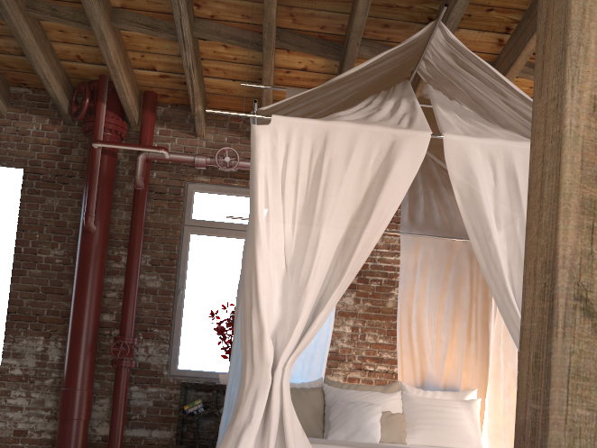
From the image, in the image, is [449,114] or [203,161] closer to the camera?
[449,114]

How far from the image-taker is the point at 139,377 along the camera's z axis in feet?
23.1

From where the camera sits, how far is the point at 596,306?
2.07m

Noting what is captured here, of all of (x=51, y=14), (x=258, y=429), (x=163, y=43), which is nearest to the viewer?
(x=258, y=429)

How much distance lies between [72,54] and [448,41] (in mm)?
3753

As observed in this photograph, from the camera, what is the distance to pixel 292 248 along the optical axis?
384 centimetres

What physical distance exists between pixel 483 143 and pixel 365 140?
0.58m

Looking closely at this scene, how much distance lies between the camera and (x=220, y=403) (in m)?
7.03

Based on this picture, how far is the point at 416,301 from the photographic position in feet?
19.7

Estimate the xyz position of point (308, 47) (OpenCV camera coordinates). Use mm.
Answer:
(80, -1296, 6145)

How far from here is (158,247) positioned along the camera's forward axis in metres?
7.32

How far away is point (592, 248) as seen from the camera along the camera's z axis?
82.8 inches

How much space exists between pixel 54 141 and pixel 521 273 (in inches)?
196

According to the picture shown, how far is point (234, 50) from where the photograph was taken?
650cm

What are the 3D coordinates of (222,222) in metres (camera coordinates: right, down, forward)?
(-0.70, -0.01, 7.47)

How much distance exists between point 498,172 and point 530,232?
164 cm

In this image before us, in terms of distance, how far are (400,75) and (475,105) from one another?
1.48 feet

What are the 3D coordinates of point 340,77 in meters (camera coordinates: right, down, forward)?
(0.21, -0.70, 4.00)

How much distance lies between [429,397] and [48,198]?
3.87 m

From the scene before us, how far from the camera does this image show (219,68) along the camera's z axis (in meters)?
6.81

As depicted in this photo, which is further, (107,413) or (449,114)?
(107,413)

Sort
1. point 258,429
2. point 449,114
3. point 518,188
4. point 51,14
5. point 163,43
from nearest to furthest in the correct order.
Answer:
point 258,429, point 518,188, point 449,114, point 51,14, point 163,43

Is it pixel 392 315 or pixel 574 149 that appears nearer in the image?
pixel 574 149
